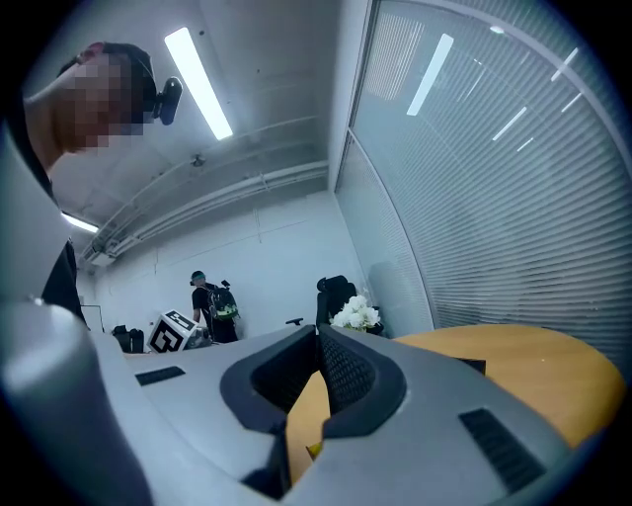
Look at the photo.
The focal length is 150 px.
From the viewpoint of this photo, point (295, 145) is 2.15 metres away.
From the viewpoint of this photo, point (209, 139) is 1.78 metres away.
From the viewpoint of this photo, point (355, 159) is 1.29 metres away.
From the viewpoint of this photo, point (227, 150) is 1.93 metres away.
From the viewpoint of this photo, point (305, 182) is 2.61 metres away.
From the viewpoint of this photo, point (363, 234) is 1.64 metres away.
